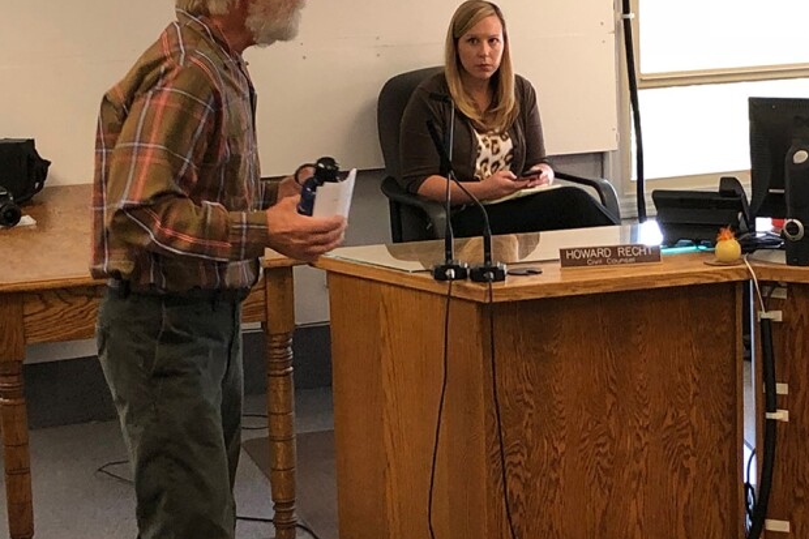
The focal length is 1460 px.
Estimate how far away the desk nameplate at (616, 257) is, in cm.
316.4
